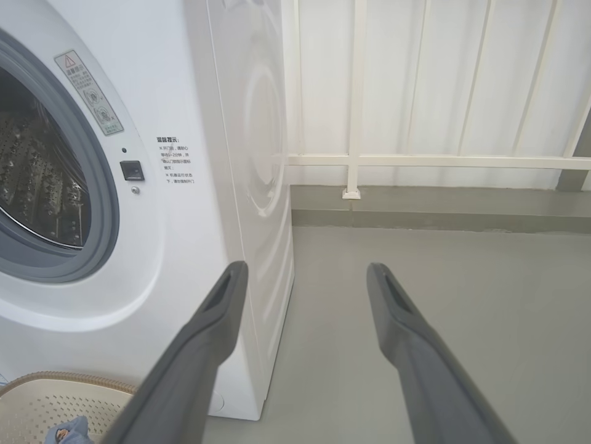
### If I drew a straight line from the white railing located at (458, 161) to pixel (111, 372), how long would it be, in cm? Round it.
112 cm

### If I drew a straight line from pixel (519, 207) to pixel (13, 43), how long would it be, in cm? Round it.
128 cm

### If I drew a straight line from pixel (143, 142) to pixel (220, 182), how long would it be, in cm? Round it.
8 cm

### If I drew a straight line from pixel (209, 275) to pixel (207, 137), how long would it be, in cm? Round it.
16 cm

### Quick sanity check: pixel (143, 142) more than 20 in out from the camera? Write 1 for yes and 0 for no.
0

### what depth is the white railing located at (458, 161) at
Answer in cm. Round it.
104 cm

